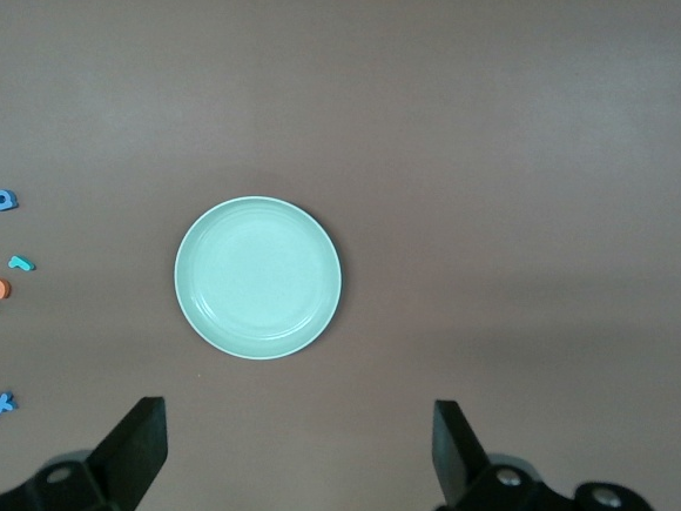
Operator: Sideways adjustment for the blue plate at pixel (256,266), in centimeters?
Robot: Left by 8.1 cm
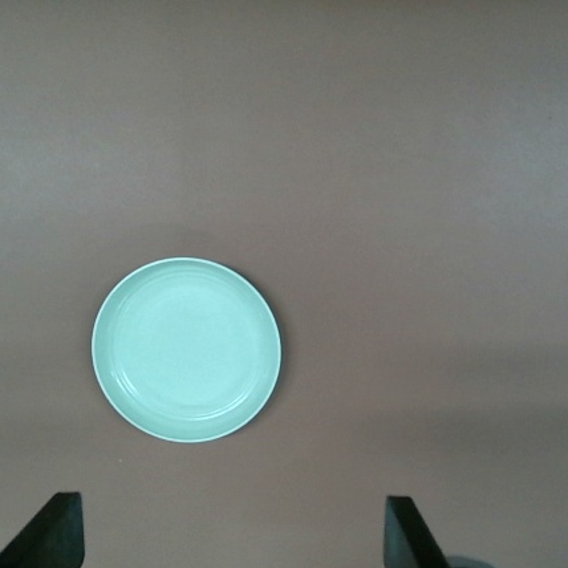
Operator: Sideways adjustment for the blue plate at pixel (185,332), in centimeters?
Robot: Left by 8.0 cm
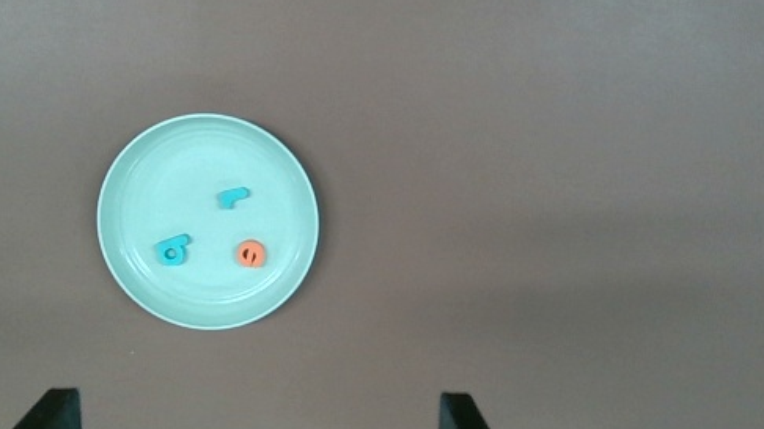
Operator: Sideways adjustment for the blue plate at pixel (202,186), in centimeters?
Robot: Left by 8.1 cm
